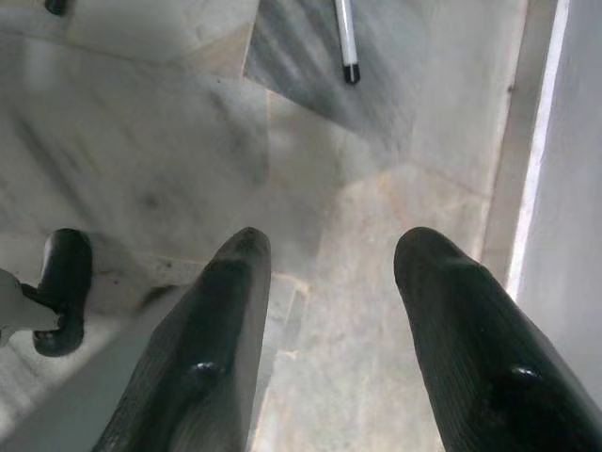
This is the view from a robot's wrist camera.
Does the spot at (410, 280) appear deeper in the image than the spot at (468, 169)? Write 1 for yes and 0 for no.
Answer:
0
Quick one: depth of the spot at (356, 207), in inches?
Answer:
26.5
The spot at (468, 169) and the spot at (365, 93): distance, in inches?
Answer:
9.4
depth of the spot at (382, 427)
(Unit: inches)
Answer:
25.9
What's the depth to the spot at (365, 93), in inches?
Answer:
27.0
